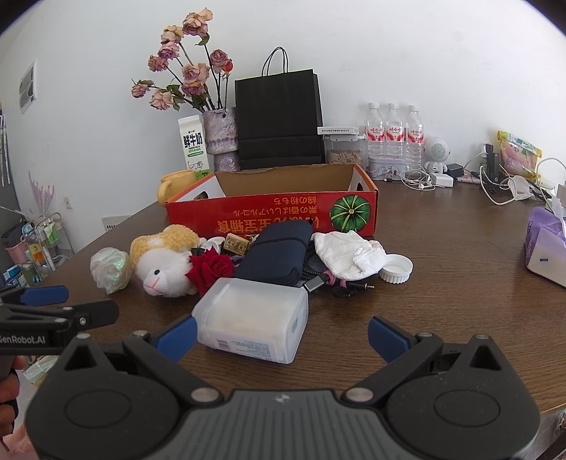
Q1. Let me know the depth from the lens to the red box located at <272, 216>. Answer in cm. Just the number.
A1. 38.0

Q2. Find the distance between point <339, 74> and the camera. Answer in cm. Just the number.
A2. 67.2

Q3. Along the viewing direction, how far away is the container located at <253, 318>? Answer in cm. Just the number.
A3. 19.5

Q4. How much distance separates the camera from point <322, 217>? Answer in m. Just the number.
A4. 0.371

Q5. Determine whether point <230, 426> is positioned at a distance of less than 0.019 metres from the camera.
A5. No

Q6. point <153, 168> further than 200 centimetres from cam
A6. No

